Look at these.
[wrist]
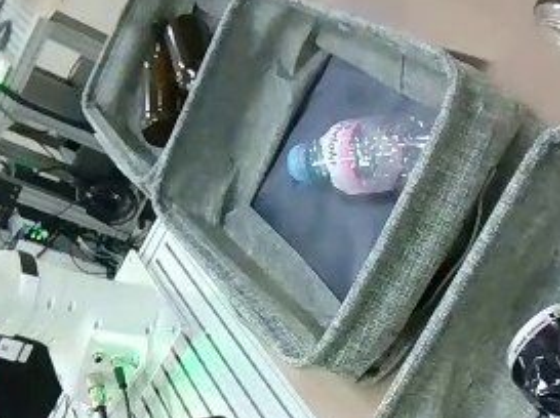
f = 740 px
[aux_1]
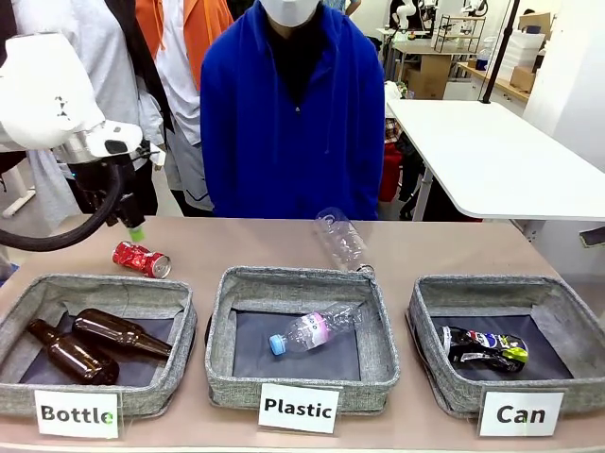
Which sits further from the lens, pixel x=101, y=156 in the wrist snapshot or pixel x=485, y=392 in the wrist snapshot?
pixel x=101, y=156 in the wrist snapshot
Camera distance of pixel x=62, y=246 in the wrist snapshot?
263.4 cm
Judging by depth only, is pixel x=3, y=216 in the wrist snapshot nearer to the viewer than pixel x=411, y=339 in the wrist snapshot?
nope
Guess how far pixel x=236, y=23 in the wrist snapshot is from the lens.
64.3 cm
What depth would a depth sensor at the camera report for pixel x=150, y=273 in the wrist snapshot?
110.4 cm
